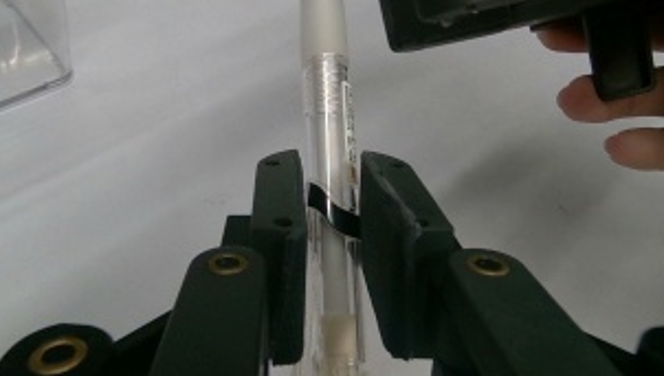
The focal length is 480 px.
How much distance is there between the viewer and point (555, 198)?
0.845ft

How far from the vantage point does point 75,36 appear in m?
0.198

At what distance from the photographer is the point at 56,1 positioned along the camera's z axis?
0.504 feet

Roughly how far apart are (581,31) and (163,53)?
170 mm

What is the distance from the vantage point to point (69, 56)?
0.179m

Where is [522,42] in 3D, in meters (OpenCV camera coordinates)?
(0.127, -0.097, 0.329)

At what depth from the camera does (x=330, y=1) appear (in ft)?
0.336

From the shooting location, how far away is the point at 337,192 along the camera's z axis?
9.4 centimetres

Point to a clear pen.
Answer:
[330,124]

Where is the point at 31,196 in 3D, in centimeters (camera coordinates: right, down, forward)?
(-10.4, 0.3, 15.8)

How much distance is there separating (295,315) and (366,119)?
16.6cm

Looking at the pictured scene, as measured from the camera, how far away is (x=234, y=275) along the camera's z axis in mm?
68

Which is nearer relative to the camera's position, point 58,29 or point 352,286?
point 352,286

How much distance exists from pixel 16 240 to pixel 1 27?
0.069m

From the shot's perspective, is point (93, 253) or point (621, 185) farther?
point (621, 185)

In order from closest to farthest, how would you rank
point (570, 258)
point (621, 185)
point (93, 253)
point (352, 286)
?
point (352, 286) < point (93, 253) < point (570, 258) < point (621, 185)

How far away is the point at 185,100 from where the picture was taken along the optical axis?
0.664 ft

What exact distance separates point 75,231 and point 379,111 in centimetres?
15.0
